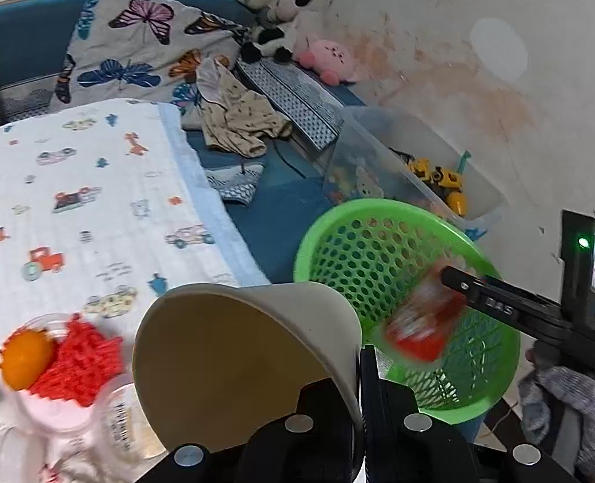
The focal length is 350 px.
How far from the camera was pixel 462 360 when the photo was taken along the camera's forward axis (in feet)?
1.287

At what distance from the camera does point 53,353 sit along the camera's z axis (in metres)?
0.178

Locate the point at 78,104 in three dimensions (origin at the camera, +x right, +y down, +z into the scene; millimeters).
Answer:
(-643, -399, 817)

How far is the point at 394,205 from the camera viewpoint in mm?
421

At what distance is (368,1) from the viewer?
0.997m

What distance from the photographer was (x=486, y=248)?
916 mm

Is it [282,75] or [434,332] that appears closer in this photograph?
[434,332]

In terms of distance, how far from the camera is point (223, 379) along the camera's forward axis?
139 mm

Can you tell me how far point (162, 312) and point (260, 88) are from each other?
1161mm

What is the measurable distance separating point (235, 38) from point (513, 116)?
3.065ft

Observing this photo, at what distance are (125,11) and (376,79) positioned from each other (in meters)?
0.848

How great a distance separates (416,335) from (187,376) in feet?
0.847

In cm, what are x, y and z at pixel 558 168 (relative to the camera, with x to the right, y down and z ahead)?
(65.4, -20.5, 70.6)

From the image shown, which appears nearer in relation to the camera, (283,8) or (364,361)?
(364,361)

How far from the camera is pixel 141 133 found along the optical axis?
42.4 cm

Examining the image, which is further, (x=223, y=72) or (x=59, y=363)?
(x=223, y=72)

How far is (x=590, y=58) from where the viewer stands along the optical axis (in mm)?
550
